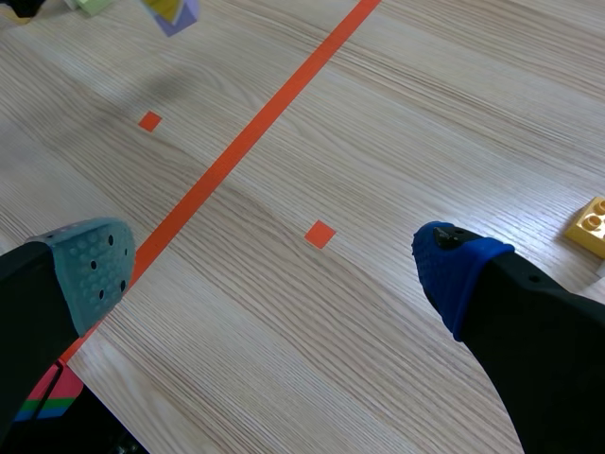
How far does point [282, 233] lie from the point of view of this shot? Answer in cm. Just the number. 31.9
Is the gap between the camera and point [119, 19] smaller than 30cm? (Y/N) N
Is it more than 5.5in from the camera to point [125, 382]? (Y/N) Y
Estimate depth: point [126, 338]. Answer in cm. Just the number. 30.2
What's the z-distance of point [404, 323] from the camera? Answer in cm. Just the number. 28.1
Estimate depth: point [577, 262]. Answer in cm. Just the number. 28.1
